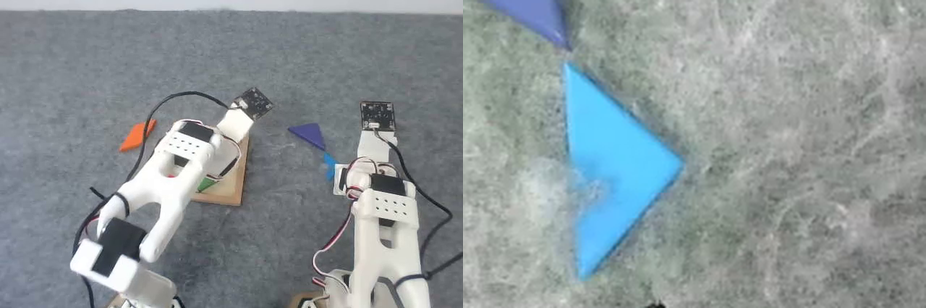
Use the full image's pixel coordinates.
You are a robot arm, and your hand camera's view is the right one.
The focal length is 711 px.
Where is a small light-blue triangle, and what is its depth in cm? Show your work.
Position in the image: (613, 170)
Endpoints: (573, 171), (682, 163)
Size in the image = √((682 − 573)² + (171 − 163)²) = 109 px
True size ≈ 2.4 cm
Depth = focal length × true size / size in the image = 711 × 2.4 / 109 = 15.7 cm
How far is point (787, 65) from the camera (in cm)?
16.3
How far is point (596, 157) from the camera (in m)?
0.157
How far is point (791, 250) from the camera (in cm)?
16.3
